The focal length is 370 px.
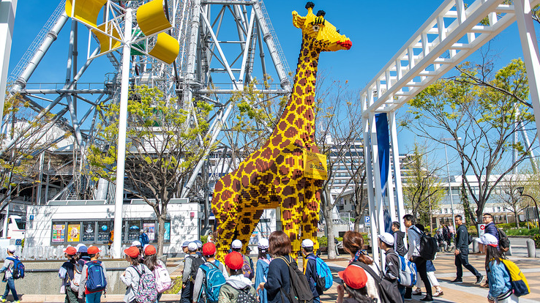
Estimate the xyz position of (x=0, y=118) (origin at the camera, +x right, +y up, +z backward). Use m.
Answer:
(-3.39, 0.42, -4.61)

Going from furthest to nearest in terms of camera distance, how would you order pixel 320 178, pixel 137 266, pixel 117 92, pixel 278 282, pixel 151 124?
1. pixel 117 92
2. pixel 151 124
3. pixel 320 178
4. pixel 137 266
5. pixel 278 282

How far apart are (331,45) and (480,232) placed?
1177 cm

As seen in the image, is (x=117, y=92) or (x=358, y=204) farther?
(x=117, y=92)

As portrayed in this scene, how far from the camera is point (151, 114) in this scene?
717 inches

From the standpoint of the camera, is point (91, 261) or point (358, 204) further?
point (358, 204)

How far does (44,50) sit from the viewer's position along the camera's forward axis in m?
29.8

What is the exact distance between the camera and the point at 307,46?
845 centimetres

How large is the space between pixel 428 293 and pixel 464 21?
5.72 meters

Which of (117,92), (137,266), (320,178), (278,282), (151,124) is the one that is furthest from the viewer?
(117,92)

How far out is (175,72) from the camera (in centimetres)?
2720

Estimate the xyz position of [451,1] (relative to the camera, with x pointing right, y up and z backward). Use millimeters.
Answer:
(2924, 2407, -5978)

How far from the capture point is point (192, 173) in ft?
90.3

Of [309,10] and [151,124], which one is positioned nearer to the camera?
[309,10]

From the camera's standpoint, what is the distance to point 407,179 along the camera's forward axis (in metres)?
38.1

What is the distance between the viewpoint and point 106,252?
802 inches

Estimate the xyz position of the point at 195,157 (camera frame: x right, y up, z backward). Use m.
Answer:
(-3.94, -0.33, -19.30)

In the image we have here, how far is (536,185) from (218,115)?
30699mm

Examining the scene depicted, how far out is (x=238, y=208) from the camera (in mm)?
8914

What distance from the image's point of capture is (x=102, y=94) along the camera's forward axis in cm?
3285

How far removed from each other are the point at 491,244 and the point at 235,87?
2119cm

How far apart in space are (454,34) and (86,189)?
2935cm

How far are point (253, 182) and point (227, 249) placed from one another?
6.46 feet
